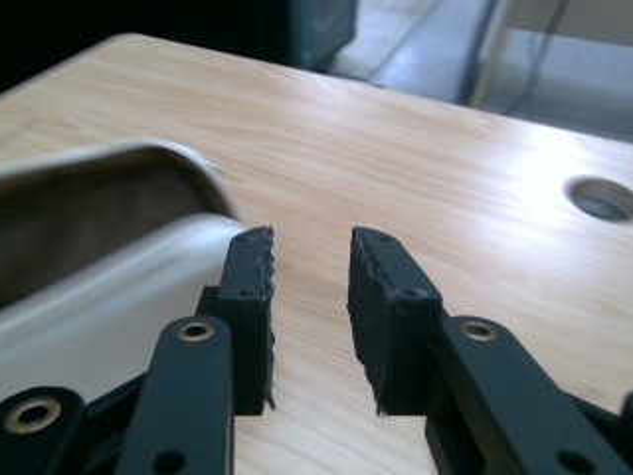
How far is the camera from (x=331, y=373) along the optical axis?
0.229 meters

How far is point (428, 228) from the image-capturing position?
304 mm

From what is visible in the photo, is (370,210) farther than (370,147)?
No

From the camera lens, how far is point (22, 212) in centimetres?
17.6

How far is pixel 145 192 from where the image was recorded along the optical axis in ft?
0.647

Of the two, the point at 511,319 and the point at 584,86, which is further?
the point at 584,86

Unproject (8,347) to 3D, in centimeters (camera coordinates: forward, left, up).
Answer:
(12.5, 9.6, -3.4)

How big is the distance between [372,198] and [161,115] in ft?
0.723

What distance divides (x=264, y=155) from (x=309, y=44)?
1.376m

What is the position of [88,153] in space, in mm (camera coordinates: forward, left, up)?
(170, 95, 35)

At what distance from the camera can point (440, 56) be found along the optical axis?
190.7cm

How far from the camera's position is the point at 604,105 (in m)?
1.572

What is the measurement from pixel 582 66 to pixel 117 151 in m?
2.056

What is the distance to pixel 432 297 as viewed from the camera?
0.246ft

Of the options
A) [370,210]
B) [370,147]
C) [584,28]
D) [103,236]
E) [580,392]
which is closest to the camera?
[103,236]

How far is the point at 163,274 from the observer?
0.145 meters

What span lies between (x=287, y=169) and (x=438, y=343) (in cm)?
28.3
